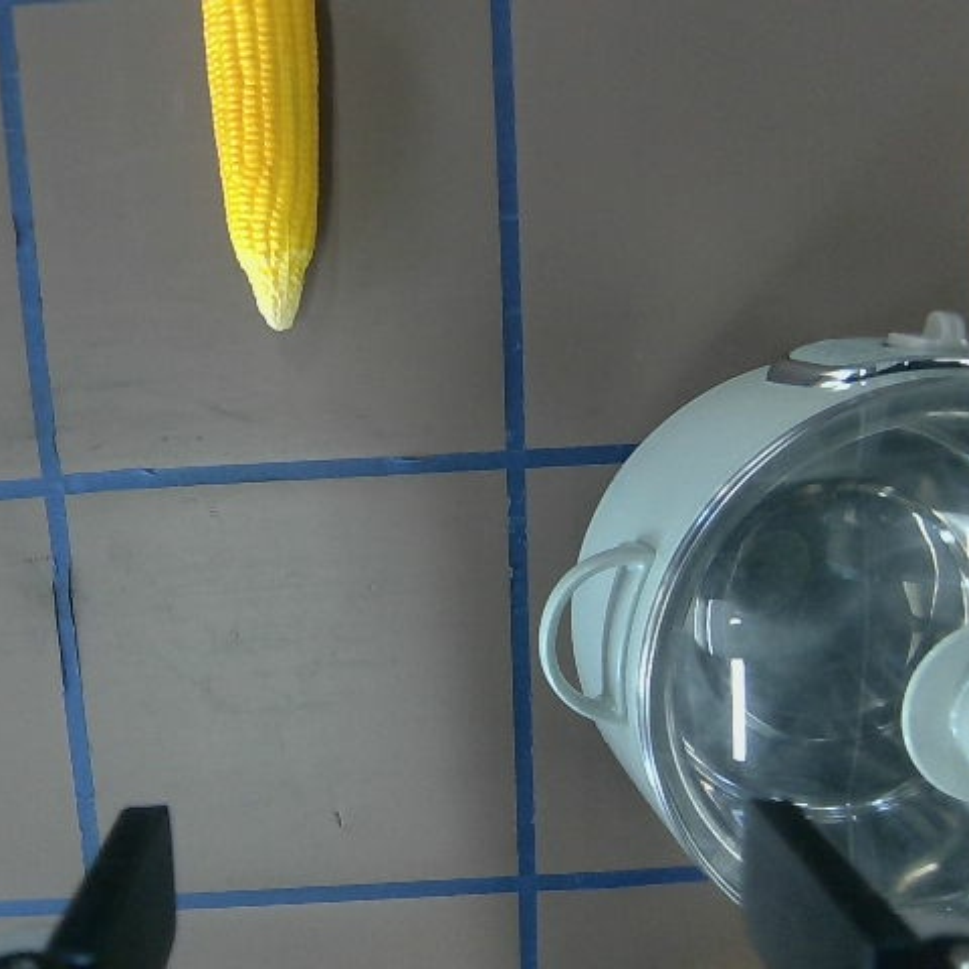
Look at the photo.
1. Taking x to grow rightward, would the offset dx = x_object - x_centre for the corn be positive or negative?
1. negative
2. positive
1
2. If you cut the photo in half but wanted to keep the corn, which half would you keep, left or right?
1. left
2. right
1
